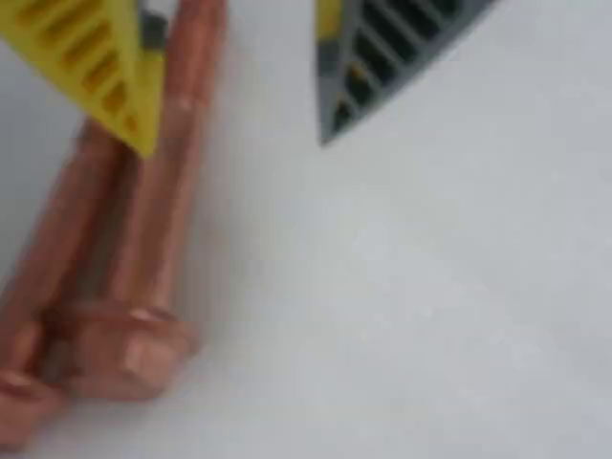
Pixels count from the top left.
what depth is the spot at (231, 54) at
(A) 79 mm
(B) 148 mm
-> B
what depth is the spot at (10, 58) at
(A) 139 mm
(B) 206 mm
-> A
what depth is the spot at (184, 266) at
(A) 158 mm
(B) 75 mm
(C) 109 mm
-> A
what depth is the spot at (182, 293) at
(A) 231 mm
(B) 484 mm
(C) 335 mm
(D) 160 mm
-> D
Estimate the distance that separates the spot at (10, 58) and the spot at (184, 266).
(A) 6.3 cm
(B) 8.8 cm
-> B
